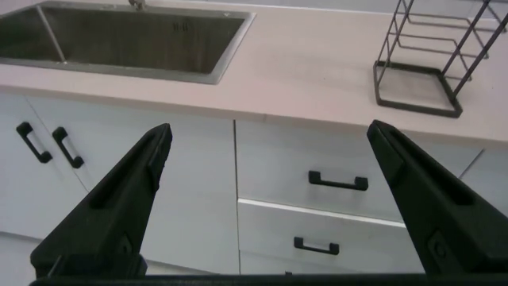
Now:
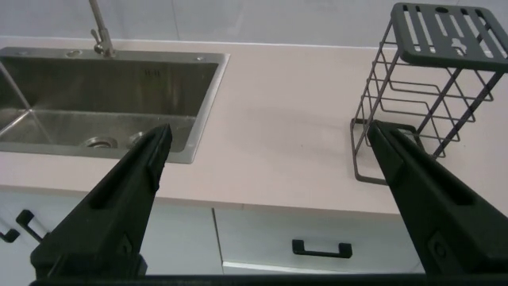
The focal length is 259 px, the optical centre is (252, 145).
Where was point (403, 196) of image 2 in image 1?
on the gripper
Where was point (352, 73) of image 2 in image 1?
[377, 32]
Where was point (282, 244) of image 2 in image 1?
[298, 175]
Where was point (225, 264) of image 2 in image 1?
[240, 200]
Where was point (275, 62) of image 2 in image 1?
[299, 20]
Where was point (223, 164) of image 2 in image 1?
[247, 86]
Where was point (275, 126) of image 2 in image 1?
[298, 64]
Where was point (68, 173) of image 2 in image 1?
[102, 85]
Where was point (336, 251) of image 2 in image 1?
[353, 183]
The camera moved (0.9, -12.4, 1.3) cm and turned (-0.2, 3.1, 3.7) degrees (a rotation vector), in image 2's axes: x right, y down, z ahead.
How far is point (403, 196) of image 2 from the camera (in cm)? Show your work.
Same point in image 1: it moves with the camera, so can't triangulate
Depth by eye: about 10.2 cm
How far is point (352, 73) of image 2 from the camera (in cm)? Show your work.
Same point in image 1: (377, 32)
Lens distortion: small
With the camera's turn undone = (377, 32) rotated by (0.2, -3.1, -3.7) degrees = (353, 26)
Parallax in y = 26 - 73 = -47 px
Pixels from centre = 26 - 145 = -119 px
Depth = (focal length * move down - pixels from centre * move ahead) / parallax = (259 * (-12.4) - (-119) * 1.3) / (-47) = (-3211.6 - (-154.7)) / (-47) = -3056.9 / (-47) = 65.0 cm
